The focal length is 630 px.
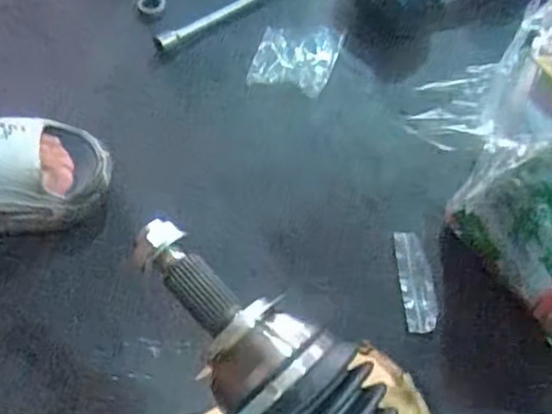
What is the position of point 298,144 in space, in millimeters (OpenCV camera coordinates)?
(23, -65, 671)

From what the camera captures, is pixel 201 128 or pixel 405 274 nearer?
pixel 405 274

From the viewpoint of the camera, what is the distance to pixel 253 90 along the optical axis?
2.333 ft

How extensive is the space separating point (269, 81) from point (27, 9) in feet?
1.189

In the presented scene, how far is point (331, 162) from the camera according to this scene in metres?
0.651

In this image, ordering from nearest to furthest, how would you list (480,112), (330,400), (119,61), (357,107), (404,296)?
(330,400)
(480,112)
(404,296)
(357,107)
(119,61)

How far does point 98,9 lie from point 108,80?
0.138m

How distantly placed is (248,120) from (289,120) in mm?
47

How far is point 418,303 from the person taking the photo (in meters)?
0.570

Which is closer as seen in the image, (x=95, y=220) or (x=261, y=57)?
(x=95, y=220)

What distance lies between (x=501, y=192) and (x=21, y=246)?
429mm

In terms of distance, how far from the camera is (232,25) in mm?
745

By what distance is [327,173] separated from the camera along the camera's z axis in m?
0.646

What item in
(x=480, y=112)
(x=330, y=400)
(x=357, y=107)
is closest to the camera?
(x=330, y=400)

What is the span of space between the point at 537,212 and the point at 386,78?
27.5 centimetres

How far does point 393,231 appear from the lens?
0.612 m

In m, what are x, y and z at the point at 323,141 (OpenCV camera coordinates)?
(0.047, -0.067, 0.664)

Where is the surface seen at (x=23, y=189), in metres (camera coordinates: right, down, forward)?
(-0.231, -0.016, 0.557)

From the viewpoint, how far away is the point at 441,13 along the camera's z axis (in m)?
0.798

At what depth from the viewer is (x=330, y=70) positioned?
72.2 centimetres

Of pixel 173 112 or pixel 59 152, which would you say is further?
pixel 173 112

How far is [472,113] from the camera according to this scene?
0.506m

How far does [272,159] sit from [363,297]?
0.583 ft
